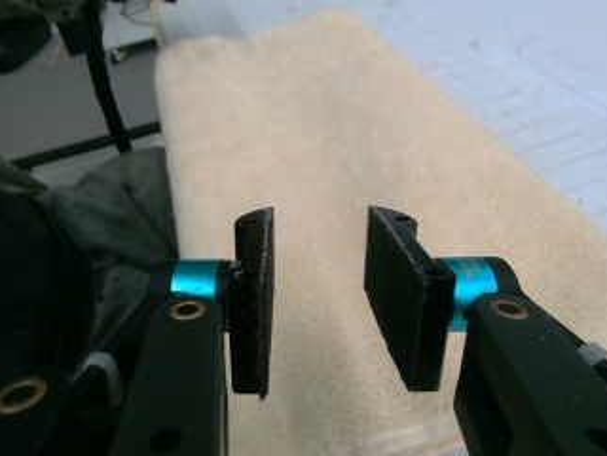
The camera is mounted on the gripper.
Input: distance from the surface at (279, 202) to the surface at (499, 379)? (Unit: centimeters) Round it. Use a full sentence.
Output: The surface at (279, 202) and the surface at (499, 379) sit about 20 cm from each other.
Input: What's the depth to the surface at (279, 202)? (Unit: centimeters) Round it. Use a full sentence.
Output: The surface at (279, 202) lies at roughly 25 cm from the camera.
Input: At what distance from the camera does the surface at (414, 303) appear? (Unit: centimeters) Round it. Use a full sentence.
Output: From the lens, the surface at (414, 303) is about 8 cm away.
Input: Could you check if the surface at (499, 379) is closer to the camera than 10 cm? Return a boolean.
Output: True
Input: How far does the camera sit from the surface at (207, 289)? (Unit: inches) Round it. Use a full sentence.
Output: The z-distance from the camera to the surface at (207, 289) is 3 in.
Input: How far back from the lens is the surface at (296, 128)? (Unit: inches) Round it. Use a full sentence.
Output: The camera is separated from the surface at (296, 128) by 12 in.
